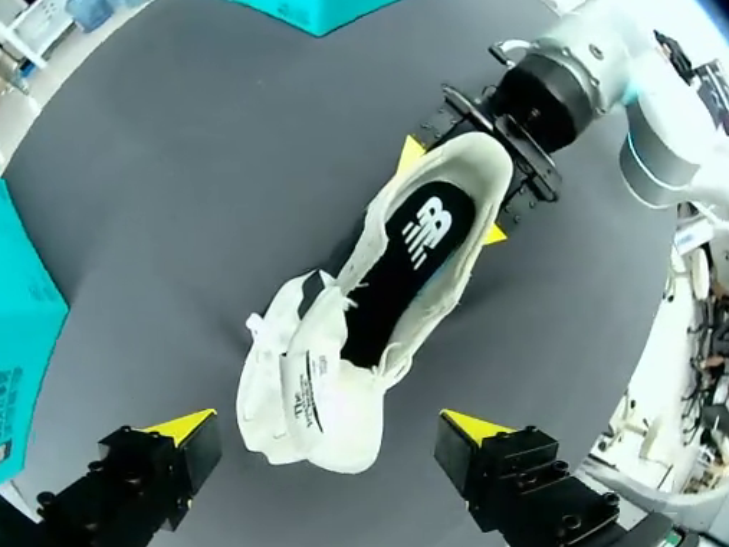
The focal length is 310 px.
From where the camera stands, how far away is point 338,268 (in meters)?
0.26

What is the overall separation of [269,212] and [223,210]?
0.04m

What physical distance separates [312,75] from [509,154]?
21.0 centimetres

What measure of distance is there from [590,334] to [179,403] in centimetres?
48.3

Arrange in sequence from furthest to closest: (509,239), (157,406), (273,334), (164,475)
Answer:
(509,239) → (157,406) → (273,334) → (164,475)

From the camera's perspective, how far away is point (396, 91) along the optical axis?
0.28 meters

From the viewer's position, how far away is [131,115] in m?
0.24

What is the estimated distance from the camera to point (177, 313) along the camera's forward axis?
0.24 meters

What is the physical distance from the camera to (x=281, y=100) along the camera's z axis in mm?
264

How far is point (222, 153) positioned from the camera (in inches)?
9.90

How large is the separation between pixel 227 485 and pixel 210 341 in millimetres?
155

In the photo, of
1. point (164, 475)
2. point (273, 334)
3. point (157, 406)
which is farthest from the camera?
point (157, 406)

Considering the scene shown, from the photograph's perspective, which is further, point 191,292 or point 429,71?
point 429,71

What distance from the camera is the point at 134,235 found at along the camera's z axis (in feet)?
0.76

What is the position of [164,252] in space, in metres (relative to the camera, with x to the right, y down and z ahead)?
(-0.183, -0.023, 0.237)

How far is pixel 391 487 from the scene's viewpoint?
0.26 metres

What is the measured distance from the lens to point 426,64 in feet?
0.97

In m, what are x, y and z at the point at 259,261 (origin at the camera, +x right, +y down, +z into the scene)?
(-0.090, -0.011, 0.252)

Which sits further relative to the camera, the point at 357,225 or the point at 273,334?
the point at 357,225

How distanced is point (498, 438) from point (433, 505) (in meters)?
0.29

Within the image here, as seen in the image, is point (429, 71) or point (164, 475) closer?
point (164, 475)

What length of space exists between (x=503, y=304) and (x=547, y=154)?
15.3 cm

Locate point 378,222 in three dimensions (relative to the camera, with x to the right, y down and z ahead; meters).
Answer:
(0.009, -0.030, 0.176)
